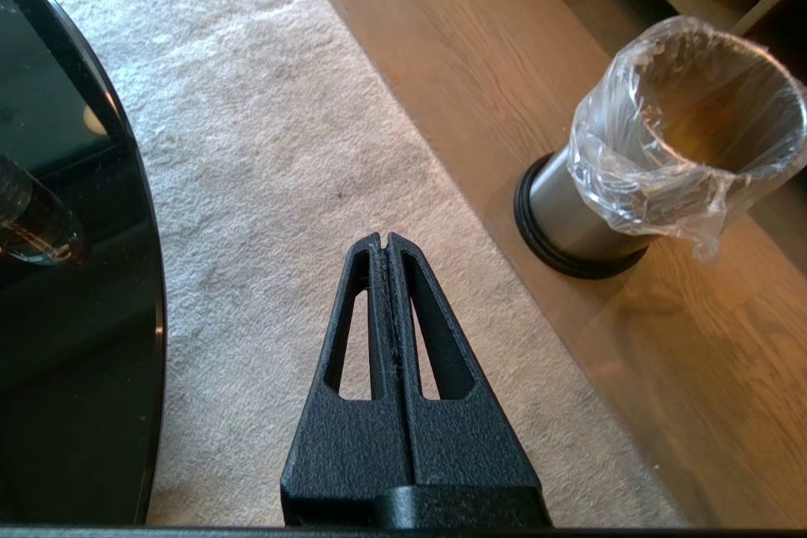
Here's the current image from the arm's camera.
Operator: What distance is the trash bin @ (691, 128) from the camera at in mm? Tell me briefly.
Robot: Roughly 644 millimetres from the viewpoint.
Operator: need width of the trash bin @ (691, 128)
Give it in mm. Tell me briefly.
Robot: Probably around 205 millimetres.
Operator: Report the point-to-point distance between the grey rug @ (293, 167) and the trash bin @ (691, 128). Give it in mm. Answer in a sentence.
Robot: I'd say 576 millimetres.
